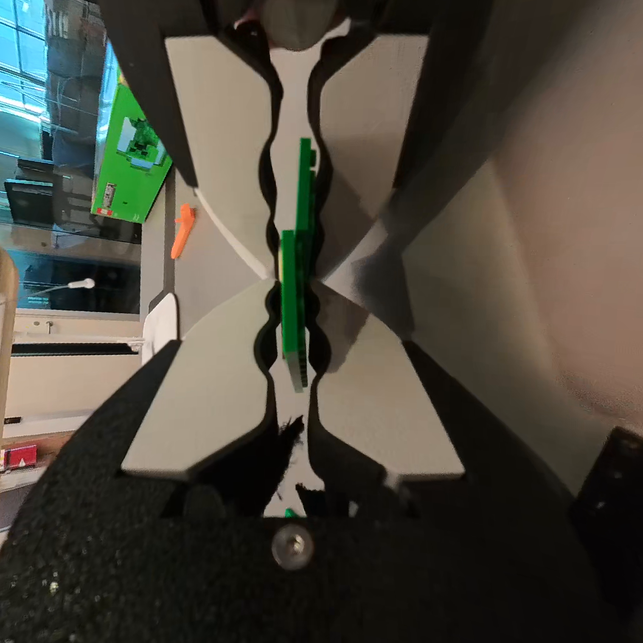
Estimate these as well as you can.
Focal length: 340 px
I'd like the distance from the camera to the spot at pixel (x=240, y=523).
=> around 5.2 centimeters
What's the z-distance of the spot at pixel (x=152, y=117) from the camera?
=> around 9.1 centimeters
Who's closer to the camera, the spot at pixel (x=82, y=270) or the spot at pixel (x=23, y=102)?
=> the spot at pixel (x=82, y=270)
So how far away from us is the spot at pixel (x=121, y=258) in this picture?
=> around 342.7 centimeters
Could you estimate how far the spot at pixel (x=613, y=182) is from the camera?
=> around 9.0 centimeters
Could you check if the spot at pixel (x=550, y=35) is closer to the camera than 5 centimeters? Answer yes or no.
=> no
